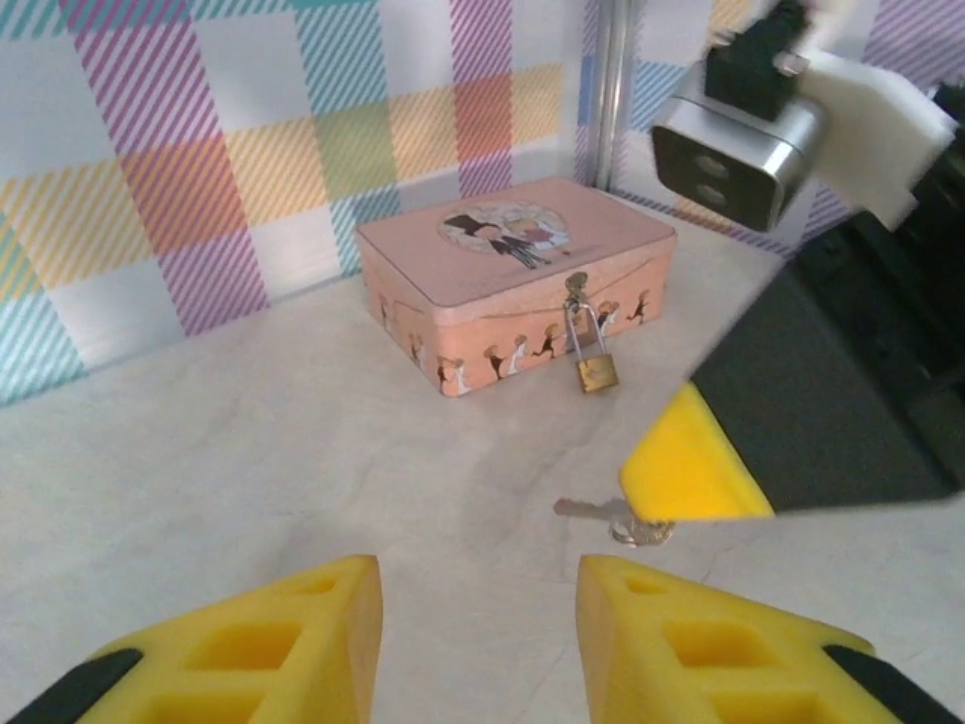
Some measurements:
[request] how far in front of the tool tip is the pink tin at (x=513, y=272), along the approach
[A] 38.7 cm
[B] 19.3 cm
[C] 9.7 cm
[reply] A
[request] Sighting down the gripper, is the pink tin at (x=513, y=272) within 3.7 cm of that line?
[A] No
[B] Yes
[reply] A
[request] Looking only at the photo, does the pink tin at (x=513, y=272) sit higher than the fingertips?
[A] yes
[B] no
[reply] A
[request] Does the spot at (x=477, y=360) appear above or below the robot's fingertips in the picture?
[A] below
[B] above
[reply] B
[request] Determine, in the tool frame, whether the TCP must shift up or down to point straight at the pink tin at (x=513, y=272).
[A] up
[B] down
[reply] B
